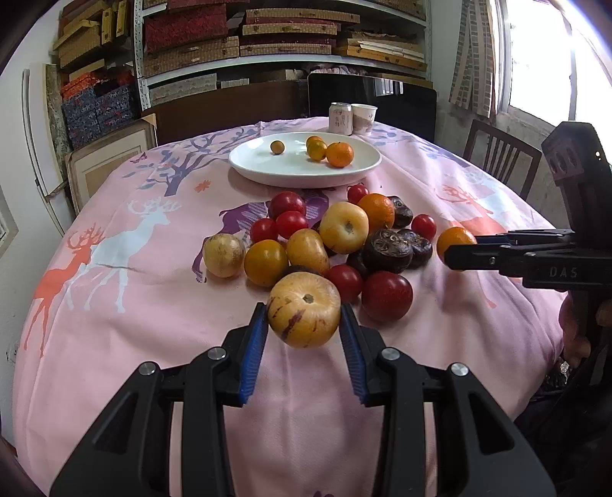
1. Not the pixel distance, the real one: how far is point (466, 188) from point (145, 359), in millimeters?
511 mm.
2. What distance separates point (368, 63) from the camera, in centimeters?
111 cm.
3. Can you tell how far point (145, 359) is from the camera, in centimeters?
14 cm.
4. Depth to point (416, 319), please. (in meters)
0.16 m.
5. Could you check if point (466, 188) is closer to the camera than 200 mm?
No.
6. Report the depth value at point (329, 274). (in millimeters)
179 mm.
